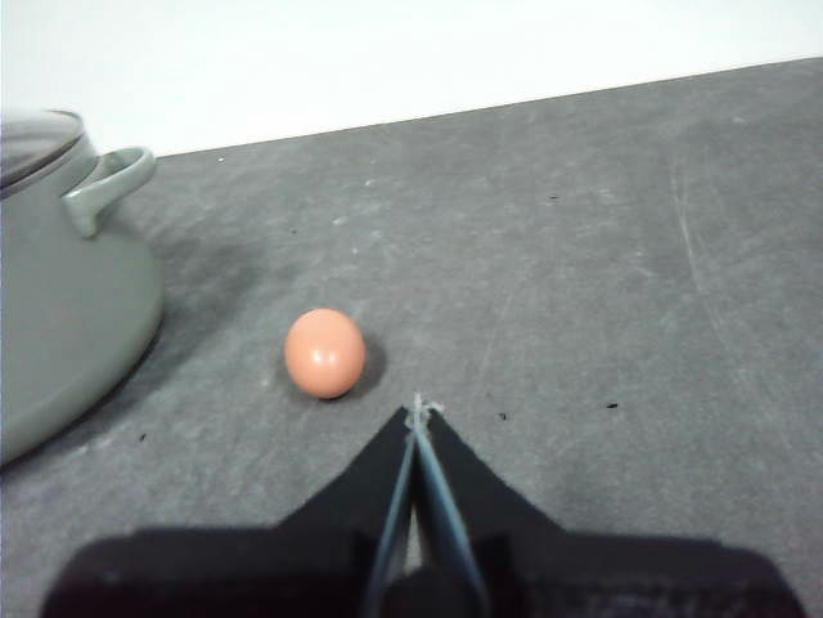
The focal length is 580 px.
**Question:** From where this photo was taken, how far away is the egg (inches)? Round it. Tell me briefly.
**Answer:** 12 in from the camera.

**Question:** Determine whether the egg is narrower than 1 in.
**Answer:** No.

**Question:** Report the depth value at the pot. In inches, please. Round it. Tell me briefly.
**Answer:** 12 in.

